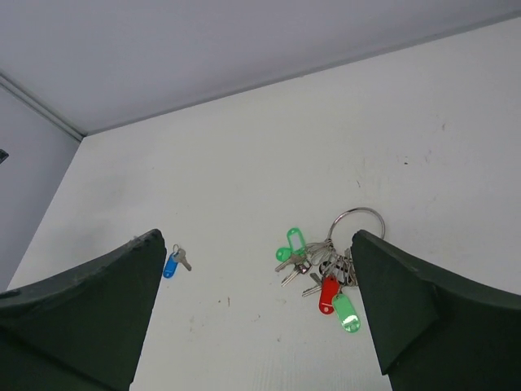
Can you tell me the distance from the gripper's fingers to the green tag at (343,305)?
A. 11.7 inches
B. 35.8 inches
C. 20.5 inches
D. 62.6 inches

A

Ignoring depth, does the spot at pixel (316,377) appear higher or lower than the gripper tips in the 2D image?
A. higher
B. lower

B

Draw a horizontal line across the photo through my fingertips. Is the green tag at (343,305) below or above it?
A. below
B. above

A

